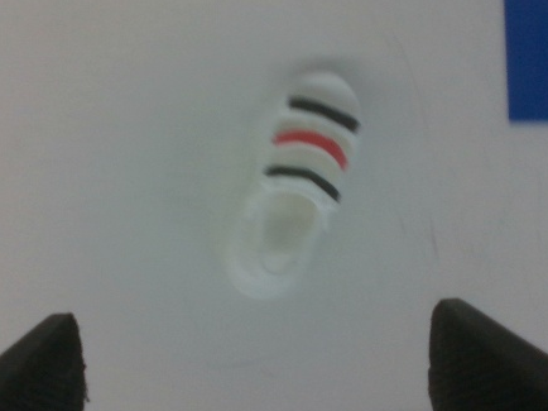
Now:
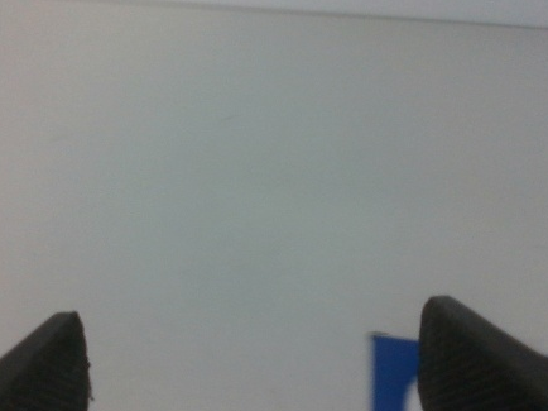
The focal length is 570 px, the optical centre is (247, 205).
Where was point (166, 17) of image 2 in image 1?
out of view
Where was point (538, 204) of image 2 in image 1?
out of view
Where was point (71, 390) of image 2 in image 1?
on the gripper
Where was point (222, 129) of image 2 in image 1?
out of view
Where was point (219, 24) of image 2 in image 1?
out of view
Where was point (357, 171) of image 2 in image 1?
out of view
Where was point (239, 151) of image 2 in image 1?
out of view
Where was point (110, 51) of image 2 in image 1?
out of view
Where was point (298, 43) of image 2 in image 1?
out of view
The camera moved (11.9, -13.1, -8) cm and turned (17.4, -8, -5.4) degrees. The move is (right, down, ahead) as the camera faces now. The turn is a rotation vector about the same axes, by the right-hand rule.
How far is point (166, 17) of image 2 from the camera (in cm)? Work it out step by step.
In image 1: out of view, so can't triangulate
Depth: about 54.2 cm
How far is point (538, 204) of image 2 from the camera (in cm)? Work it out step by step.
In image 1: out of view, so can't triangulate
Depth: about 45.1 cm
